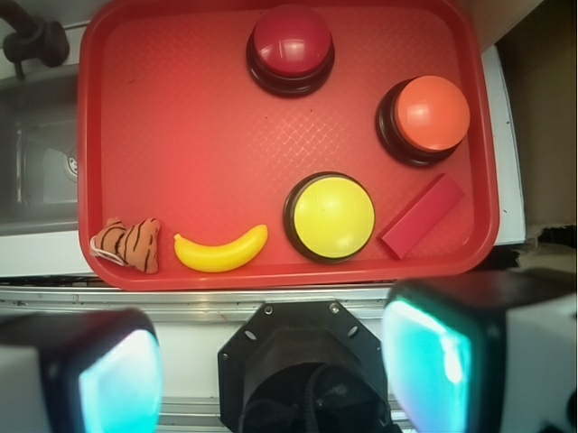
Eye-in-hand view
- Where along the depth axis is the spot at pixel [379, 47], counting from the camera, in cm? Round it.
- 30 cm
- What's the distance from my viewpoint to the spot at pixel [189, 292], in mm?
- 281 mm
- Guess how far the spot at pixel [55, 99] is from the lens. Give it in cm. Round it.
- 30 cm
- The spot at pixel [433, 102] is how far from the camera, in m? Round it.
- 0.26 m
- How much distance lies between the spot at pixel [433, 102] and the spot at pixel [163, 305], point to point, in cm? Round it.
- 31 cm
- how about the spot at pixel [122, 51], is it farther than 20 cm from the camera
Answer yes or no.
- Yes
